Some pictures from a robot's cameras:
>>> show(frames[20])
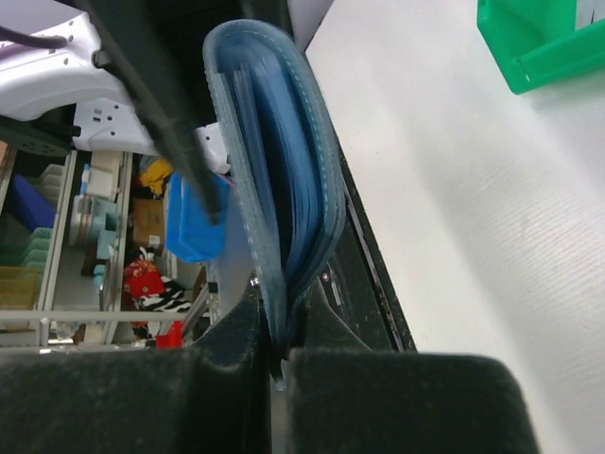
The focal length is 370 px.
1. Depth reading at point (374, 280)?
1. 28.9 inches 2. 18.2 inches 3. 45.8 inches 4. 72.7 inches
2
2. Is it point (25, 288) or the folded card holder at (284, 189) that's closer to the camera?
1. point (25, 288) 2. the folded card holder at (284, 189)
2
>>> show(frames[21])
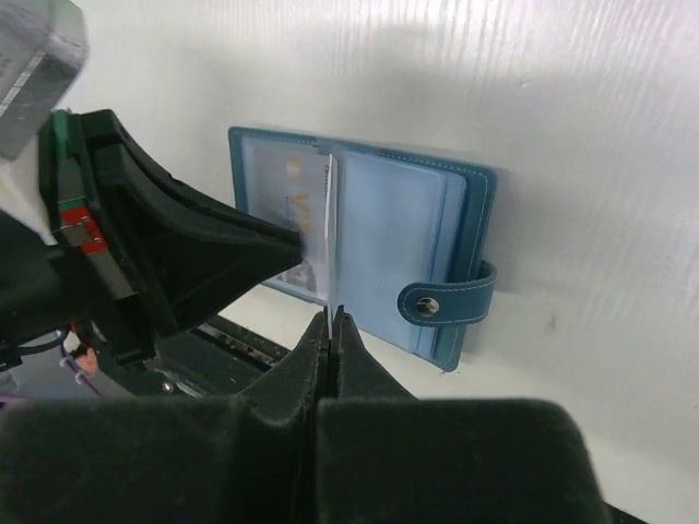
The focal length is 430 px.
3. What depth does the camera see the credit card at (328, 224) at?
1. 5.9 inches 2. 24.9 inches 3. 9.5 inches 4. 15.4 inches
3
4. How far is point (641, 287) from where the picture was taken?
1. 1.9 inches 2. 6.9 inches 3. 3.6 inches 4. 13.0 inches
2
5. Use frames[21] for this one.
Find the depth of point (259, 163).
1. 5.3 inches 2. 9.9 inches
2
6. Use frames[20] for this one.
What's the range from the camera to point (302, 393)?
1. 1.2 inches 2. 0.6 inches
1
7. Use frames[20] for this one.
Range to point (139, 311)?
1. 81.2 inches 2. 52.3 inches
1
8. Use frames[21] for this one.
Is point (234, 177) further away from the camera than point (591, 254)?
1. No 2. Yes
2
